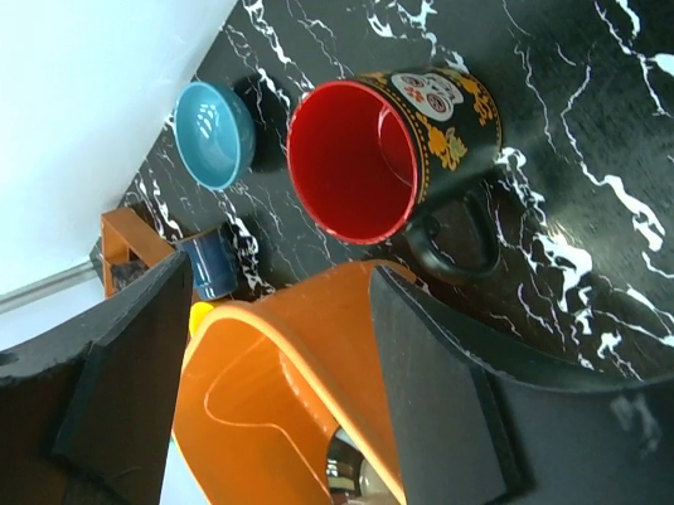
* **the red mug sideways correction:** 6.2 cm to the right.
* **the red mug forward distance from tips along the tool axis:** 19.3 cm.
